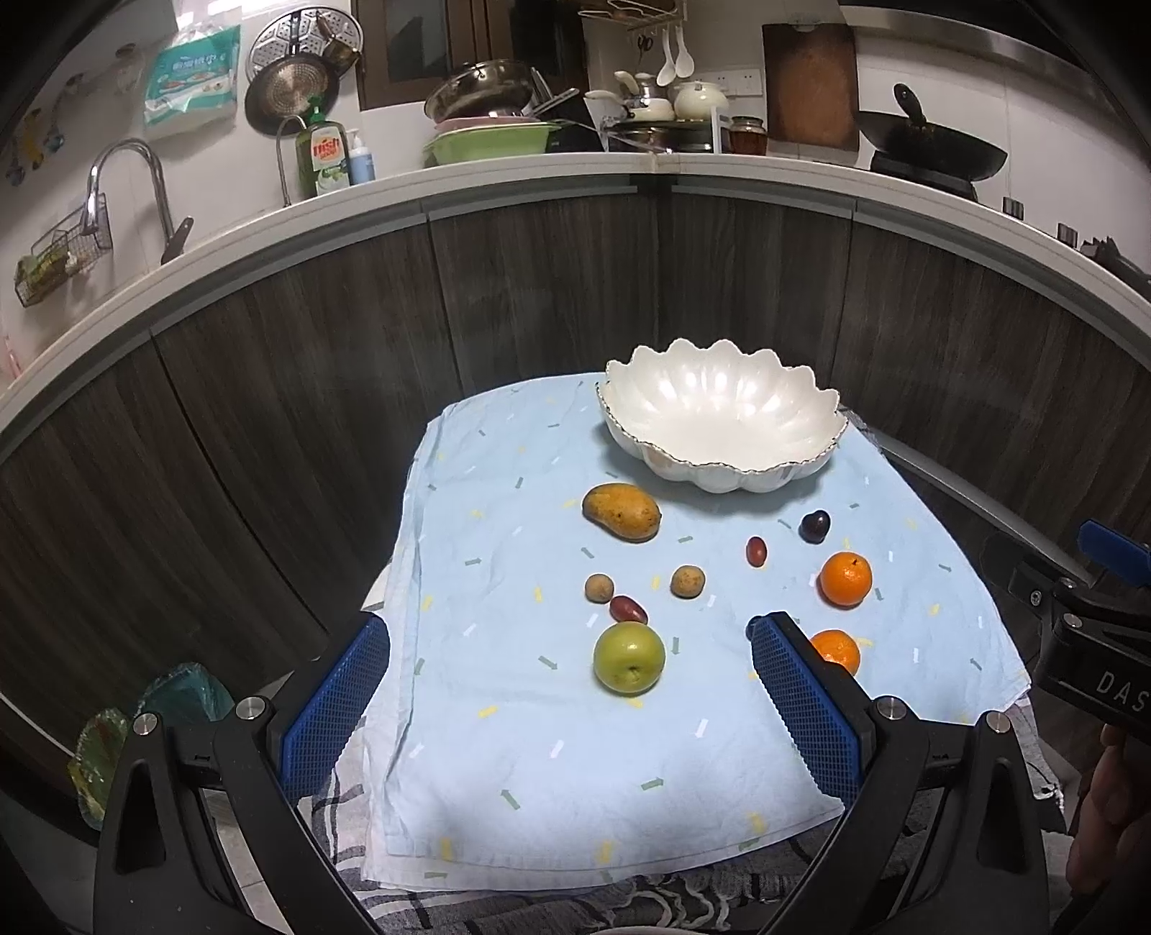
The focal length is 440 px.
Planning a pinch grasp: is the mango near (621, 511) narrower than the 4.5 inches finger gap? (yes/no)
=> Yes
how long is the mango near (621, 511) actually, not in the image
=> 2.9 inches
How far away from the viewer does the white counter near (504, 180) sit?
=> 19.7 inches
Depth estimate for the mango near (621, 511), please.
=> 15.0 inches
How much is the distance from the mango near (621, 511) to the white scalloped bowl near (724, 425)?
=> 8.6 inches
Which of the white scalloped bowl near (724, 425) and the light blue cloth near (504, 756) is the camera farther from?
=> The white scalloped bowl
Quick one: depth of the green apple near (628, 657)?
=> 10.2 inches
